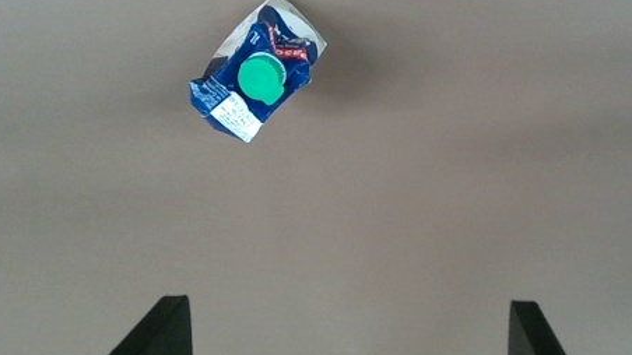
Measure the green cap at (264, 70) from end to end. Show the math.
Actual size: about 3.3 cm
Edge pixels: (254, 98), (270, 55)
Apparent size = sqrt((270 - 254)^2 + (98 - 55)^2) = 46 px
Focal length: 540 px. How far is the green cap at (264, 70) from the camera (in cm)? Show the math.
Depth = focal length * actual size / apparent size = 540 * 3.3 / 46 = 38.7 cm
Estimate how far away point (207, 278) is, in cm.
65.0
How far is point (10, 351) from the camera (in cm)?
66.5
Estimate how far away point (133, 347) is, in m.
0.119
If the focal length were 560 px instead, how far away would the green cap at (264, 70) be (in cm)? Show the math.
Depth = focal length * actual size / apparent size = 560 * 3.3 / 46 = 40.2 cm
